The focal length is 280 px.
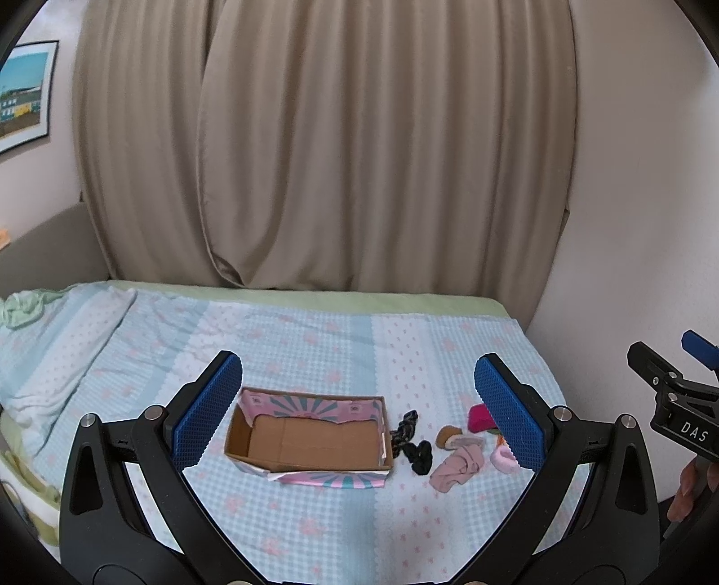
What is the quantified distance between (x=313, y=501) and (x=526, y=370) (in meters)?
0.732

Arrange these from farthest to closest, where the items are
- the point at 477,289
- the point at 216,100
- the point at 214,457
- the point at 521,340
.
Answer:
1. the point at 477,289
2. the point at 521,340
3. the point at 216,100
4. the point at 214,457

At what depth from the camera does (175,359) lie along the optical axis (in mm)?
725

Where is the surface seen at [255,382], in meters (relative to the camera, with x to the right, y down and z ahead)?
(-0.299, 0.266, 0.703)

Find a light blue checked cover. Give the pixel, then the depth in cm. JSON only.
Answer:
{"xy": [315, 342], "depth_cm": 85.2}

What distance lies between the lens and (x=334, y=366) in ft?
2.557

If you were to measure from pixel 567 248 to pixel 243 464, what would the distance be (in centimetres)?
114.4

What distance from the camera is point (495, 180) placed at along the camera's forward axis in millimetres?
821

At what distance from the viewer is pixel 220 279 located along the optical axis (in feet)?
3.316

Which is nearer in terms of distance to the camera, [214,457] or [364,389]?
[214,457]

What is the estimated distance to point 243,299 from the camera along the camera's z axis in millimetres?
1003

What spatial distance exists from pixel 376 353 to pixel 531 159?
0.809 metres

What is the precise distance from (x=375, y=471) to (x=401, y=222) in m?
0.792

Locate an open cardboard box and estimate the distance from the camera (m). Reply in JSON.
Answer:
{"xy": [310, 443], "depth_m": 0.557}

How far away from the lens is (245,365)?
0.752 meters

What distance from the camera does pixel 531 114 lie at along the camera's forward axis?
0.622m

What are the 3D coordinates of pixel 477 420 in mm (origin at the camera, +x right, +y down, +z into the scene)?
(284, 328, 579)

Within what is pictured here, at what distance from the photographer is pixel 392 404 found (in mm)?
679

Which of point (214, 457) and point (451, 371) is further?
point (451, 371)
